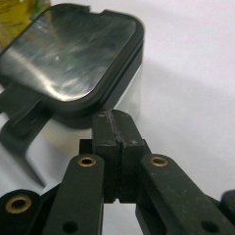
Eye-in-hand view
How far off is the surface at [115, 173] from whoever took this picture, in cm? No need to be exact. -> Somewhere near 8 centimetres.
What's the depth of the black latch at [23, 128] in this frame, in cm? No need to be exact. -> 10 centimetres, roughly.
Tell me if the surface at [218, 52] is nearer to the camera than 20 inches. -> yes
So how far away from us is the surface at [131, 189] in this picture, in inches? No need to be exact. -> Estimated at 3 inches.
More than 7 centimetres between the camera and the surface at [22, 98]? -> yes
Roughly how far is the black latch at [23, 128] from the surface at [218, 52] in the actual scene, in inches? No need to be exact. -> Around 8 inches, point to point.
